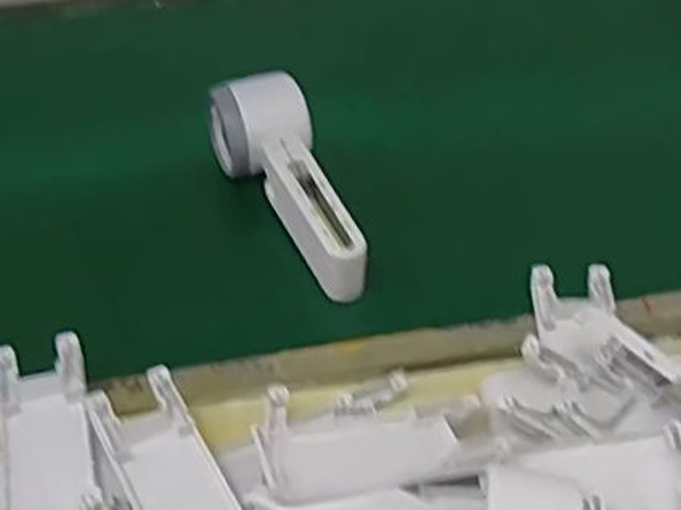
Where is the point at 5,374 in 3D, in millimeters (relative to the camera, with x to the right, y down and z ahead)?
(-156, 56, 414)

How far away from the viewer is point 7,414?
404mm

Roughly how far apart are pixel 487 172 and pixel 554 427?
1.033 ft

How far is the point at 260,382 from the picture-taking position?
0.447 m

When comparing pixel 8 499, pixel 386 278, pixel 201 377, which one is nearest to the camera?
pixel 8 499

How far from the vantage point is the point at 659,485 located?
375 mm

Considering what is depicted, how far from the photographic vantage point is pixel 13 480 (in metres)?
0.380

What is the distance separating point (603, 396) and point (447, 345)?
0.287 ft

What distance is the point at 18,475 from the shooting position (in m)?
0.382

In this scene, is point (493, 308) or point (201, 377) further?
point (493, 308)

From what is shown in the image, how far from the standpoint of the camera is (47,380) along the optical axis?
1.375 feet

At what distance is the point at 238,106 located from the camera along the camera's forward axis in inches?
21.52

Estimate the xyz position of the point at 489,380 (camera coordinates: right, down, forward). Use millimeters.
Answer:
(72, 61, 434)

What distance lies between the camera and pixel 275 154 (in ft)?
1.729

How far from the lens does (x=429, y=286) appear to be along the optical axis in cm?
63.3

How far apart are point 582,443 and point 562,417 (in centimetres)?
1.5

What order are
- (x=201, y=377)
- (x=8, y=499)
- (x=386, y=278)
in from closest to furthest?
(x=8, y=499), (x=201, y=377), (x=386, y=278)

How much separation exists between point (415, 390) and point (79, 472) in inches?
6.36

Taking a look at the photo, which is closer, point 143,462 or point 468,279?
point 143,462

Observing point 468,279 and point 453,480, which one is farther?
point 468,279

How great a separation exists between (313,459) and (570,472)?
0.109 m

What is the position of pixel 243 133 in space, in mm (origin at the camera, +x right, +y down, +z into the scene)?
(-60, -74, 548)

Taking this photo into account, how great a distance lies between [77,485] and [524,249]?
39.5 cm
